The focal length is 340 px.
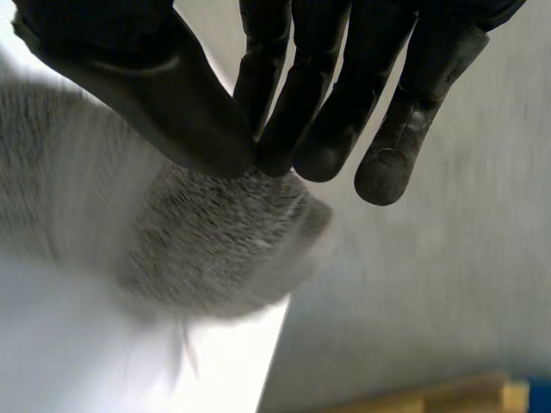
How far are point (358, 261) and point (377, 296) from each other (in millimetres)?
101

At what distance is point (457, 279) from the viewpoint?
692 millimetres

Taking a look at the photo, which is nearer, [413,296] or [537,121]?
[537,121]

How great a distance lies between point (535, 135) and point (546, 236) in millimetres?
196

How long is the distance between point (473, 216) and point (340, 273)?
0.29 m

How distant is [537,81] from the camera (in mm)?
521

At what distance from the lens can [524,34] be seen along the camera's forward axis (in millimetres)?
501

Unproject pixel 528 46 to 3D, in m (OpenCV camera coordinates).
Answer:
(0.384, -0.237, 0.506)

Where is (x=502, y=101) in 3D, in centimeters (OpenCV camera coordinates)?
(37.2, -16.6, 54.4)

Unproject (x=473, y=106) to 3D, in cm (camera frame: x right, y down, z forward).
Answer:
(33.4, -16.2, 55.8)

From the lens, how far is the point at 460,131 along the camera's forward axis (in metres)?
0.58

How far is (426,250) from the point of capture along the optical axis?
26.91 inches

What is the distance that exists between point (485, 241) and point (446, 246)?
6.9 cm

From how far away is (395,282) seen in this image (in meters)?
0.73

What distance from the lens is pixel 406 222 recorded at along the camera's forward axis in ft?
2.19

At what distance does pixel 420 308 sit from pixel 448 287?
0.261 feet

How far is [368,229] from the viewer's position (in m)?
0.70

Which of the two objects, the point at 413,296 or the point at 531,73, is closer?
the point at 531,73

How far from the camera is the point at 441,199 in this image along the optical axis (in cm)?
63.6

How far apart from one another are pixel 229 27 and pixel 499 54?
443 mm
